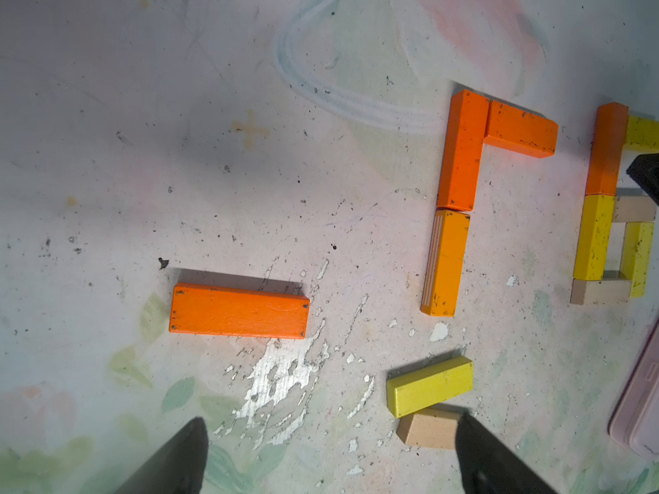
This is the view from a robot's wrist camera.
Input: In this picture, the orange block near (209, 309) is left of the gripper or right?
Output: left
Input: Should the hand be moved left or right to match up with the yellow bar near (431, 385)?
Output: right
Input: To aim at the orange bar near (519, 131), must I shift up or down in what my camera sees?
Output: up
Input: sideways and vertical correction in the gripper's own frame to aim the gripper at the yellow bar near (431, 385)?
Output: right 3.6 inches / down 4.7 inches
